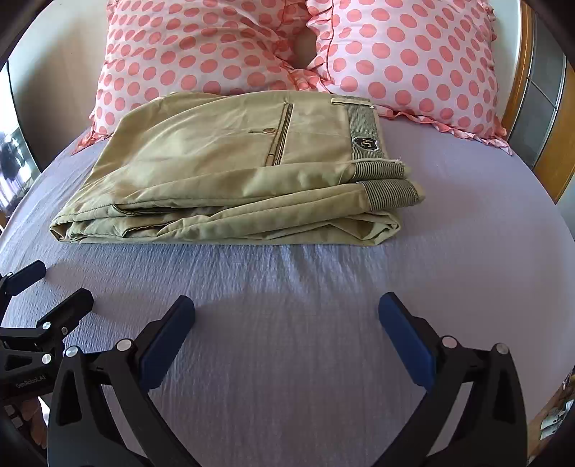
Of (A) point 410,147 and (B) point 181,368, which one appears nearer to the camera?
(B) point 181,368

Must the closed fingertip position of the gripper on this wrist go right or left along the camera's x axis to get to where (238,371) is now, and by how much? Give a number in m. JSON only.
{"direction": "left", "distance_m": 0.025}

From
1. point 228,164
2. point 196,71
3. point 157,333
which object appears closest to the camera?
point 157,333

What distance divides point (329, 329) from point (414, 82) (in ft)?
1.127

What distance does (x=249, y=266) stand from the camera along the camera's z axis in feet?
0.414

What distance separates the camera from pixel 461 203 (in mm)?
163

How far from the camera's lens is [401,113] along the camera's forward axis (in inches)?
10.87

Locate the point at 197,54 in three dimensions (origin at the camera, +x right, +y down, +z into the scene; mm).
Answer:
(-146, -290, 249)

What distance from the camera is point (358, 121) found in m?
0.199

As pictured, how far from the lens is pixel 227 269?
0.410ft

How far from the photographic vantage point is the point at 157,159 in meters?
0.168

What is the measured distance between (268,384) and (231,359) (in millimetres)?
21

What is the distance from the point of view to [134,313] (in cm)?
10.3

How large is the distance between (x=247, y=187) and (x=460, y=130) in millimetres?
394

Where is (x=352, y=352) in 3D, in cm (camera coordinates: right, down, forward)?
(3.1, 5.8, 9.4)

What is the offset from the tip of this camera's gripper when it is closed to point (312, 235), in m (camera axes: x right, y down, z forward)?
(0.014, -0.036, 0.001)

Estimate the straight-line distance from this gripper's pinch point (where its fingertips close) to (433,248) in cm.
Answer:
10.5

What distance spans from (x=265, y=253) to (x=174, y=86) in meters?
0.327

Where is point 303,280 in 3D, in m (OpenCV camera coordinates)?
(0.009, 0.026, 0.120)

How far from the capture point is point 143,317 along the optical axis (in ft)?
0.336

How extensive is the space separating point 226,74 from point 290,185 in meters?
0.281

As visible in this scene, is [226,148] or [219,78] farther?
[219,78]

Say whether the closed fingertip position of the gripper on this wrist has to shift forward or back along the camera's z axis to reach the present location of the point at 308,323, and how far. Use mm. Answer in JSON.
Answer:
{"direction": "back", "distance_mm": 24}

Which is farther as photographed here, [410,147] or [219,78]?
[219,78]

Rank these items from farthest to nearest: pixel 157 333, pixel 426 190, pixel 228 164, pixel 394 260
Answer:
pixel 426 190 → pixel 228 164 → pixel 394 260 → pixel 157 333

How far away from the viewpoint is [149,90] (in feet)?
0.842

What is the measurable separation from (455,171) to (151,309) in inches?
12.41
